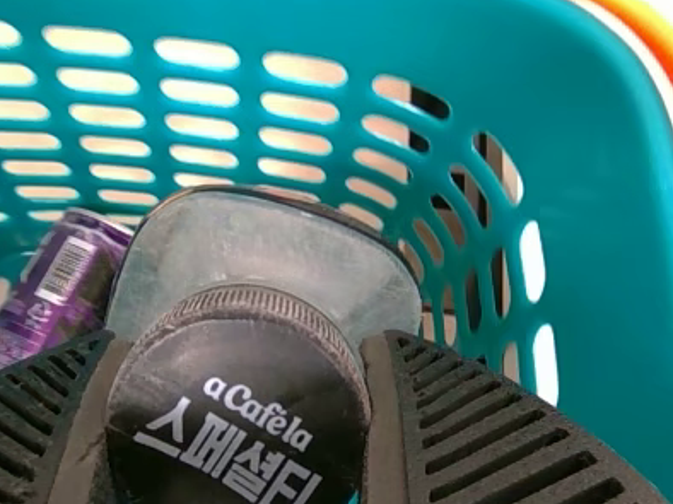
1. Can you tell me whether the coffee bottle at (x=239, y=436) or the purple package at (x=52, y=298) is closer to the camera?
the coffee bottle
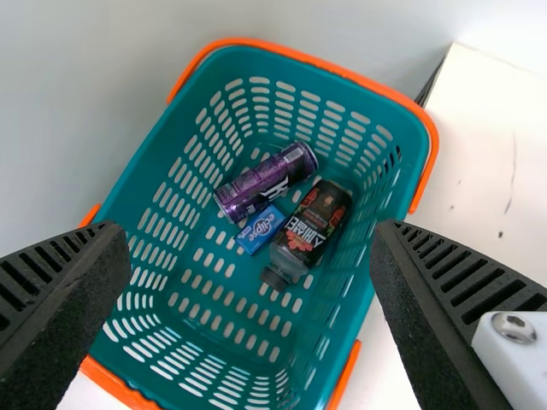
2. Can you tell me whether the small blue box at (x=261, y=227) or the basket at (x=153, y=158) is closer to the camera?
the basket
